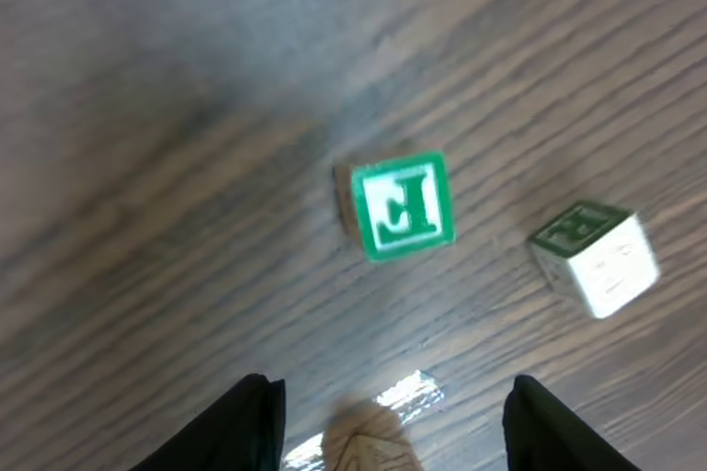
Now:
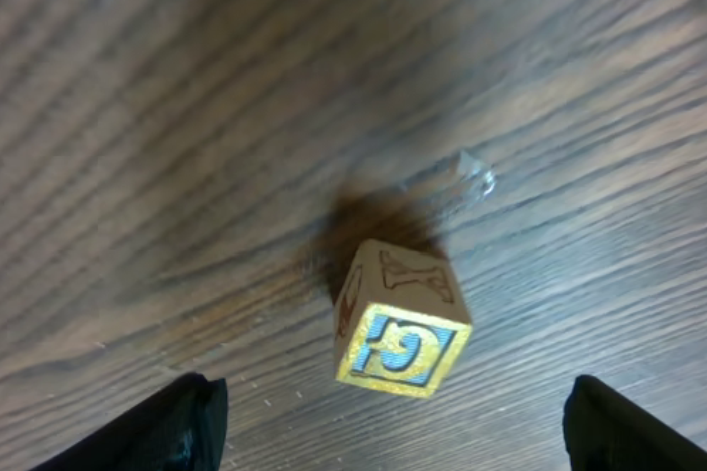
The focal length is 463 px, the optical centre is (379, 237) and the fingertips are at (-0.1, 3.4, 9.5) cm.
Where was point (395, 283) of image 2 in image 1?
[384, 469]
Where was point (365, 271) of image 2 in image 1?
[361, 462]
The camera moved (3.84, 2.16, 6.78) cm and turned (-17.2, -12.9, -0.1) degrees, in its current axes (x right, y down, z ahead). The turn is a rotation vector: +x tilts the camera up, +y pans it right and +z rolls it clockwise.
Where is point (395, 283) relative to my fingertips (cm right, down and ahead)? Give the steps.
In image 1: (384, 469)
Lens distortion: small
Corrected for the turn = (384, 469) rotated by (17.2, 12.9, 0.1) degrees = (485, 317)
Disparity in x = 485 - 395 = 90 px
Pixels from centre = 485 - 379 = 106 px
Depth = (focal length · move right - pixels from centre · move ahead) / disparity = (463 · 3.84 - 106 · 6.78) / 90 = (1777.92 - 718.68) / 90 = 1059.24 / 90 = 11.8 cm
Right of the camera = (x - centre x) · depth / focal length = (395 - 379) · 11.8 / 463 = 0.4 cm
Down from the camera = (y - centre y) · depth / focal length = (283 - 237) · 11.8 / 463 = 1.2 cm
From the fingertips = (right, down, depth) - fingertips = (0.4, 1.2, 11.8) - (-0.1, 3.4, 9.5) = (0.5, -2.2, 2.3) cm
If I closed now, would that point be between the fingertips? no
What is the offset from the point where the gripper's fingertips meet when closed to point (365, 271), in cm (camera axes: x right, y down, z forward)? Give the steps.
In image 1: (361, 462)
Lens distortion: small
Corrected for the turn = (361, 462) rotated by (17.2, 12.9, 0.1) degrees = (464, 310)
Disparity in x = 464 - 365 = 99 px
Pixels from centre = 464 - 379 = 85 px
Depth = (focal length · move right - pixels from centre · move ahead) / disparity = (463 · 3.84 - 85 · 6.78) / 99 = (1777.92 - 576.3) / 99 = 1201.62 / 99 = 12.1 cm
Right of the camera = (x - centre x) · depth / focal length = (365 - 379) · 12.1 / 463 = -0.4 cm
Down from the camera = (y - centre y) · depth / focal length = (271 - 237) · 12.1 / 463 = 0.9 cm
From the fingertips = (right, down, depth) - fingertips = (-0.4, 0.9, 12.1) - (-0.1, 3.4, 9.5) = (-0.3, -2.5, 2.6) cm
If I closed now, would that point be between the fingertips? no
